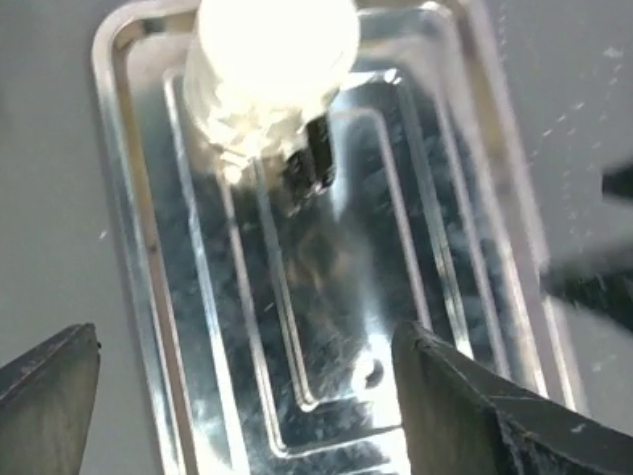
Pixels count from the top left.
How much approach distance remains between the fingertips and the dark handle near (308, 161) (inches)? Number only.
7.3
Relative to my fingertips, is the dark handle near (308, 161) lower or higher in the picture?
higher
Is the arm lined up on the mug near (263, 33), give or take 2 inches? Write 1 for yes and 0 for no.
1
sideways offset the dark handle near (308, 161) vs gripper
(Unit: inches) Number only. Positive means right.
1.4
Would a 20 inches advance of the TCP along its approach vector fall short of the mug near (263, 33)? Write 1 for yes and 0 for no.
0
